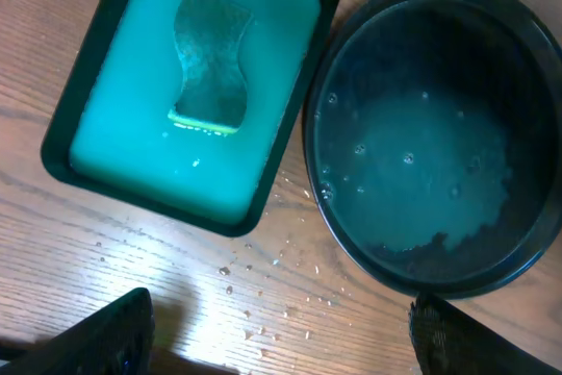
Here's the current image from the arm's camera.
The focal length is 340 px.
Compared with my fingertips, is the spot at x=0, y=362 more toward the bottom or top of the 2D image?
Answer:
The spot at x=0, y=362 is closer to the bottom edge than the fingertips.
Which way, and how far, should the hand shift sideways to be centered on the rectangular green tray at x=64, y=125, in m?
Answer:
0.184 metres left to line up with the rectangular green tray at x=64, y=125.
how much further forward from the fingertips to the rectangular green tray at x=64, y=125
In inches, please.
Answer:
Still 8.1 inches.
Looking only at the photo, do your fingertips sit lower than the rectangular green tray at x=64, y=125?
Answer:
Yes.
